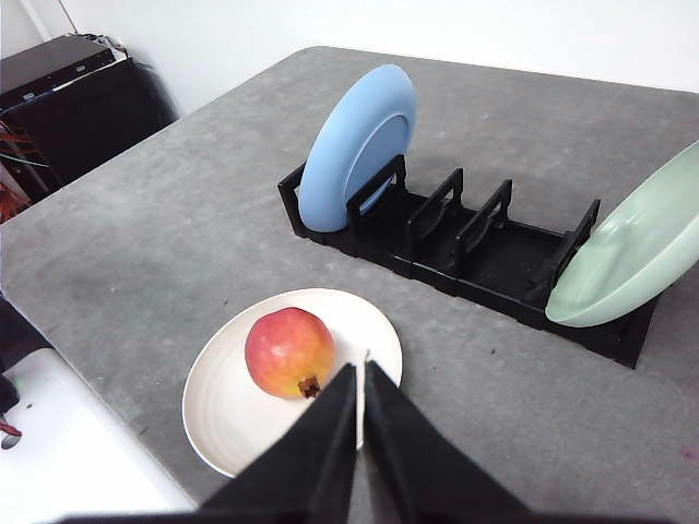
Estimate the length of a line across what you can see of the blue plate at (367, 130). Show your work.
Physical size ≈ 17.8 cm
Edges: (300, 215), (409, 81)
Size in pixels = √((409 − 300)² + (215 − 81)²) = 173 px
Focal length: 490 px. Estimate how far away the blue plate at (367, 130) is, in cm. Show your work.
Distance from the camera = focal length × physical size / size in pixels = 490 × 17.8 / 173 = 50.4 cm
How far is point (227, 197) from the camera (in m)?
0.719
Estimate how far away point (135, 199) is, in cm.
76.0
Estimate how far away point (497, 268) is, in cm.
51.6
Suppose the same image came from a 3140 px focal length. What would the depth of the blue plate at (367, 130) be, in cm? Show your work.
Distance from the camera = focal length × physical size / size in pixels = 3140 × 17.8 / 173 = 323.1 cm
